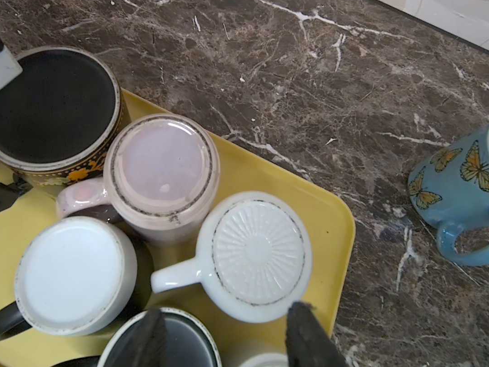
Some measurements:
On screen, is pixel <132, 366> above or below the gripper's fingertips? In the image, pixel <132, 366> is below the gripper's fingertips.
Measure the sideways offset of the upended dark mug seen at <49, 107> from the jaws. Maybe 13.2 centimetres to the left.
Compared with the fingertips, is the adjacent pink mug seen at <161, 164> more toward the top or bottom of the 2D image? The adjacent pink mug seen at <161, 164> is closer to the top edge than the fingertips.
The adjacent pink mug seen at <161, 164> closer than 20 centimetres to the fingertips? yes
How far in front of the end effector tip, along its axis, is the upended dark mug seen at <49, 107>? Roughly 15.9 centimetres.
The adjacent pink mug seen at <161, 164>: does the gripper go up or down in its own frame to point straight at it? Move down.
